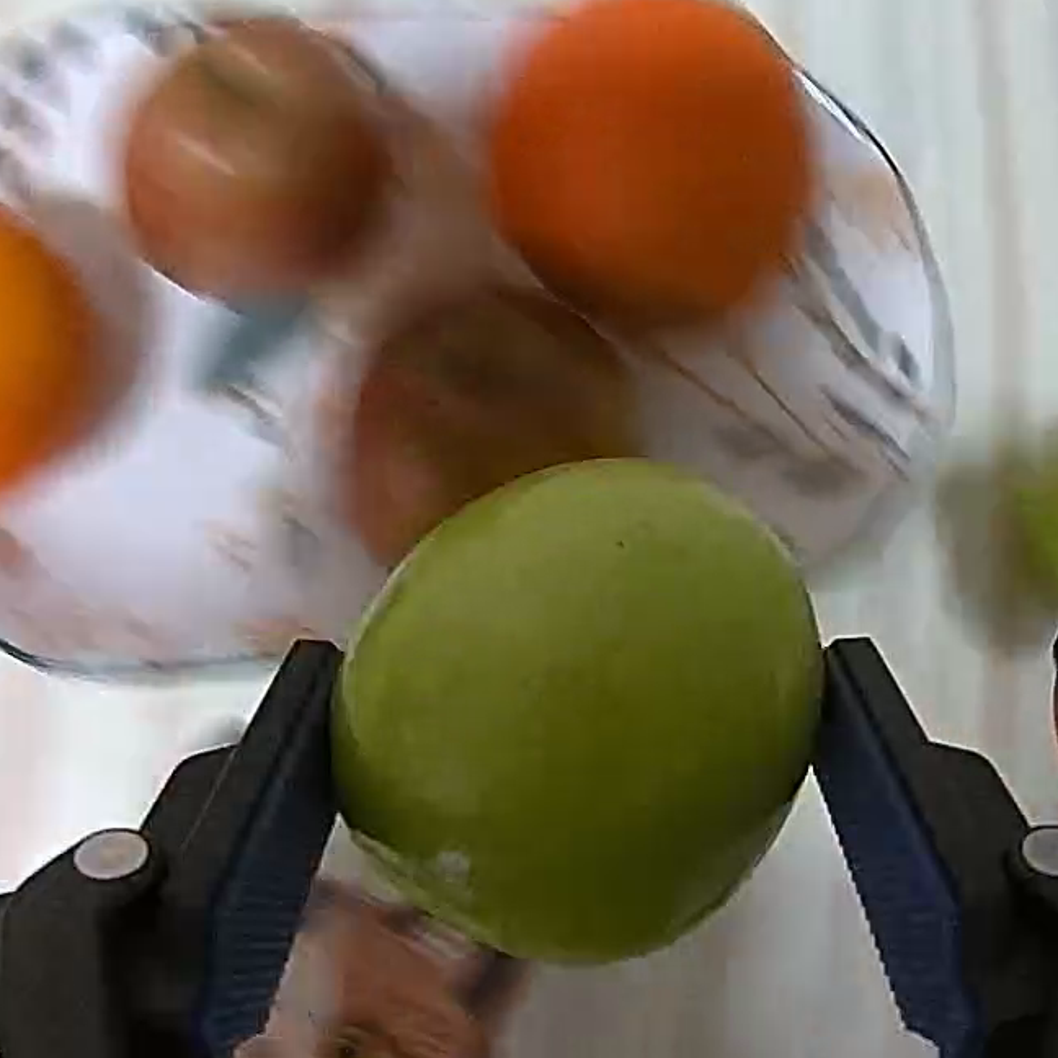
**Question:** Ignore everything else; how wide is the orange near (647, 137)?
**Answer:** 7.2 centimeters.

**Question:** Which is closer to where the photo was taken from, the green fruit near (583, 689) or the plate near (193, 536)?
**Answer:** The green fruit.

